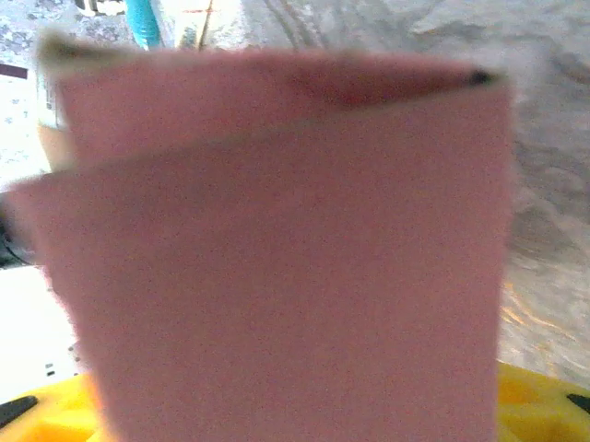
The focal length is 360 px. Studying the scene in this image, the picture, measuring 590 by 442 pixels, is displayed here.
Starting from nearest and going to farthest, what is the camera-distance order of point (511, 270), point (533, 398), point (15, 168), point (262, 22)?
point (533, 398)
point (511, 270)
point (262, 22)
point (15, 168)

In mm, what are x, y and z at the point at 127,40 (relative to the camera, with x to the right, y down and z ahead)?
(-290, -311, 614)

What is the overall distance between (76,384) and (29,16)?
2.301ft

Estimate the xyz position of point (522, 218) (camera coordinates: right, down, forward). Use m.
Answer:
(0.056, -0.001, 0.088)

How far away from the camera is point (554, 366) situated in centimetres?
9.2

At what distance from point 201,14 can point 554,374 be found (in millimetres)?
256

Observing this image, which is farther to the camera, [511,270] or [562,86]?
[511,270]

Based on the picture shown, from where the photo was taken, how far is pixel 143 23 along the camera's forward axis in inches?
12.39

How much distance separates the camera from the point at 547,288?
3.45 inches

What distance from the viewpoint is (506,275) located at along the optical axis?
0.097 meters

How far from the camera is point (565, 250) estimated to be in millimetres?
81

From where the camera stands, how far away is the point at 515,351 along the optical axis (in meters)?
0.101

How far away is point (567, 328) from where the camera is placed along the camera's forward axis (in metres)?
0.086

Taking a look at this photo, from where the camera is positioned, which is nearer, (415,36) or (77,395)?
(77,395)

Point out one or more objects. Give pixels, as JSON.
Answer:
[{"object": "pink panel", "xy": [277, 259]}]

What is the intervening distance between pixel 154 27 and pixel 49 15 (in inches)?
15.22

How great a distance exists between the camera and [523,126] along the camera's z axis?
0.082m

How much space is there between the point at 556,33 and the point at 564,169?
28 millimetres
